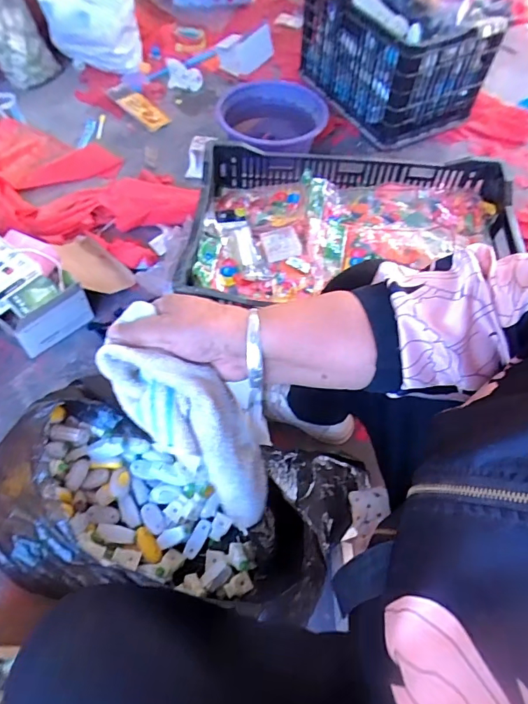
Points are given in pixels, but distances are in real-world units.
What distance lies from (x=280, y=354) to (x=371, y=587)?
0.175 metres

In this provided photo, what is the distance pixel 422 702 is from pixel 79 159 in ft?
4.417

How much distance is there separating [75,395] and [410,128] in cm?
114.5

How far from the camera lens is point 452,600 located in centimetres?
21.4

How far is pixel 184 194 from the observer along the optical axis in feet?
3.885

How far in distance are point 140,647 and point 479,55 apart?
1.449 meters

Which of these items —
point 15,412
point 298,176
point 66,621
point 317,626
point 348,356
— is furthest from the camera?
point 298,176

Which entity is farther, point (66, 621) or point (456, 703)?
point (66, 621)

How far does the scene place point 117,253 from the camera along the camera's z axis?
104.0 centimetres

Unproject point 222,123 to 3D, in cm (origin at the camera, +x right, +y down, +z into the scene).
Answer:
(-10.8, -59.3, 119.3)

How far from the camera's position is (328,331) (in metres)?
0.344

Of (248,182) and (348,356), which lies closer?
(348,356)

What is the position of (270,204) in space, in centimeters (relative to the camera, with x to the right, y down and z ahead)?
(1.2, -30.1, 94.1)

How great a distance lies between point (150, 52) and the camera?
1.657m

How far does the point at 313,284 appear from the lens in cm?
80.2

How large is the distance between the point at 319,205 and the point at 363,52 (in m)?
0.625

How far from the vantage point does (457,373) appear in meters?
0.346

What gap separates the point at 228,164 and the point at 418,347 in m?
0.782

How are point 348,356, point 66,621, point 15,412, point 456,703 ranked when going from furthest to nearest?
1. point 15,412
2. point 348,356
3. point 66,621
4. point 456,703

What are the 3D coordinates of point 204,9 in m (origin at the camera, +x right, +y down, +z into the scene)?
(-0.252, -1.443, 1.943)

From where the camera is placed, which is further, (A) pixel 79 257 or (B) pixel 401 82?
(B) pixel 401 82

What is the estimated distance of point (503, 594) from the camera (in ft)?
0.654

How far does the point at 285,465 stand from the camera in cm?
65.9
